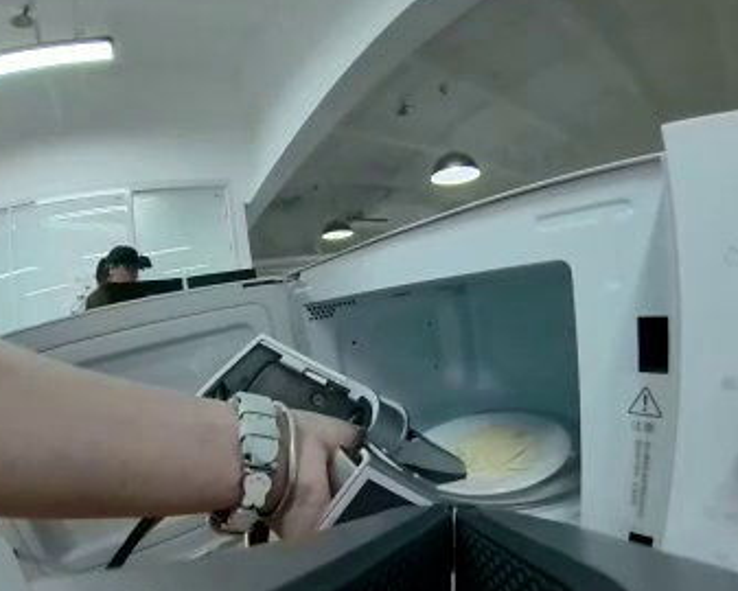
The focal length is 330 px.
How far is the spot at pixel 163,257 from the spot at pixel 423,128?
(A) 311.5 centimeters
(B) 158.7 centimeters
(A) 311.5 centimeters
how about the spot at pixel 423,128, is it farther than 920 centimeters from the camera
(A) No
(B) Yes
(A) No
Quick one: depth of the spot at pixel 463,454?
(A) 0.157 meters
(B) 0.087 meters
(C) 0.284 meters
(C) 0.284 meters
